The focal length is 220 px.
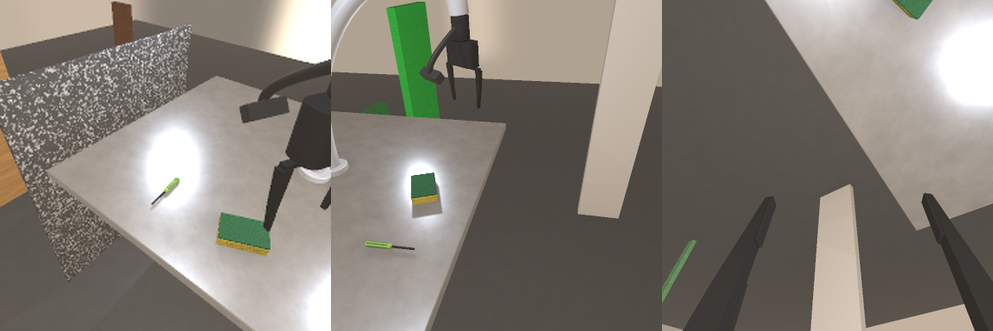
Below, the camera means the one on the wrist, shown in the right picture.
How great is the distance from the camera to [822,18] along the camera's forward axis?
0.963ft

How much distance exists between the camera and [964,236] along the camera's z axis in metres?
2.156

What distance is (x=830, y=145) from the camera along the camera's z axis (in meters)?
1.525

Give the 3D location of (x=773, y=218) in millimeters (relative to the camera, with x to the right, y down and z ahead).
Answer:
(-472, 480, 2030)

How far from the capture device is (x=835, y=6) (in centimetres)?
28.4

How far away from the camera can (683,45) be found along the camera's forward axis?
1191mm

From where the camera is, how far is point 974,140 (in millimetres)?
397

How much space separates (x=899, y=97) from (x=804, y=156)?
1268 millimetres

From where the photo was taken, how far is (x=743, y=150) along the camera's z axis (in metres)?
1.575

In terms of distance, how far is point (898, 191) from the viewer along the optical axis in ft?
1.594

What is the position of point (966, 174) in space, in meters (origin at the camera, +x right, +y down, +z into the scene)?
(0.304, 0.020, 0.450)

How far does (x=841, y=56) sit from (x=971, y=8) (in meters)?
0.185

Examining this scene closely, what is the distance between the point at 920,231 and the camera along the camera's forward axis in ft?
6.938

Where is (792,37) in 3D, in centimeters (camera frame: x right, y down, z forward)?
(-4.6, -17.7, 31.0)
